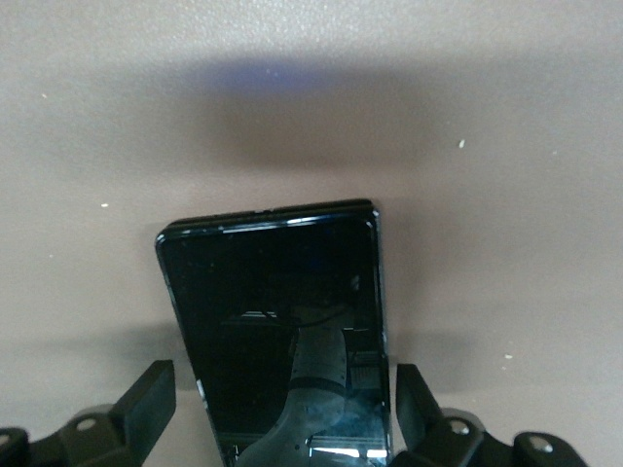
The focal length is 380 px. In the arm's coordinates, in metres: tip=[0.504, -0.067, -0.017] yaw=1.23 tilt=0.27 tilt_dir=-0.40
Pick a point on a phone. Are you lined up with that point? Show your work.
Phone: pixel (275, 291)
Where the gripper would land: (289, 372)
Gap right in the picture ≈ -0.001 m
Gap up in the picture ≈ 0.053 m
Picture right, in the arm's axes = (cos(yaw), sin(yaw)) = (cos(1.23), sin(1.23)) = (0.334, 0.942)
Picture up, in the arm's axes = (-sin(yaw), cos(yaw)) = (-0.942, 0.334)
Move = gap right × picture right + gap up × picture up = -0.001 × (0.334, 0.942) + 0.053 × (-0.942, 0.334) = (-0.050, 0.017) m
New position = tip + move = (0.504, -0.067) + (-0.050, 0.017) = (0.454, -0.050) m
Length of the move = √((-0.050)² + 0.017²) = 0.053 m
Lined up (within 0.02 m)? 0.053 ≥ 0.02, so no
